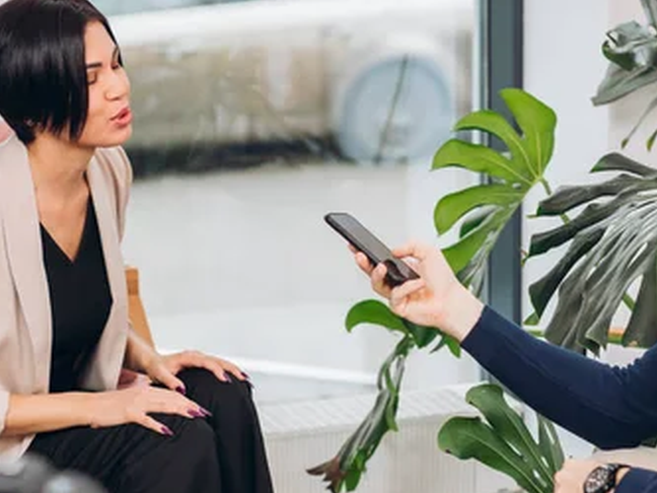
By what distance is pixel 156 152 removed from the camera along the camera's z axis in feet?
12.3

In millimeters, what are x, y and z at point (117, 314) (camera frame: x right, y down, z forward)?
(-330, 106, 2790)

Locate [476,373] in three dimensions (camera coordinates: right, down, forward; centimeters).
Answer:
(34, 29, 405)

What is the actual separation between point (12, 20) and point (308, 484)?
1.36 meters

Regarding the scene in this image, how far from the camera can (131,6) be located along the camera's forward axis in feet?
12.0

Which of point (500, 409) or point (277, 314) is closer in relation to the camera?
point (500, 409)

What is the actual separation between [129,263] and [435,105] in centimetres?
78

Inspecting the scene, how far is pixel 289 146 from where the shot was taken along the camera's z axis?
388 centimetres

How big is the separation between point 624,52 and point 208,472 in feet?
3.43

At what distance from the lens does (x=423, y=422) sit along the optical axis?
12.2 ft

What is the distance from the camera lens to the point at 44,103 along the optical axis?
2637 millimetres

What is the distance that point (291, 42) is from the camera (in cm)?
383

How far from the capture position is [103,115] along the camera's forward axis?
2.65m

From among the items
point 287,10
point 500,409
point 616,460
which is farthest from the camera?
point 287,10

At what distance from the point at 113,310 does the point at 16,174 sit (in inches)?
10.8

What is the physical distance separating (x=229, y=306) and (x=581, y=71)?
0.90 meters

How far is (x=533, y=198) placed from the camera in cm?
388

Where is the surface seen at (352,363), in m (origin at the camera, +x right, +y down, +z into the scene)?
(0.05, 0.26, 3.96)

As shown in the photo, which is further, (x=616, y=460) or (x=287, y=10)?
(x=287, y=10)

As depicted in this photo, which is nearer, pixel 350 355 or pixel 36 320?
pixel 36 320

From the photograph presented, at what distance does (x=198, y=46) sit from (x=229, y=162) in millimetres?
258

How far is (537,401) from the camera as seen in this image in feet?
7.73

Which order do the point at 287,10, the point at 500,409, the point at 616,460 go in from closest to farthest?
the point at 616,460 < the point at 500,409 < the point at 287,10
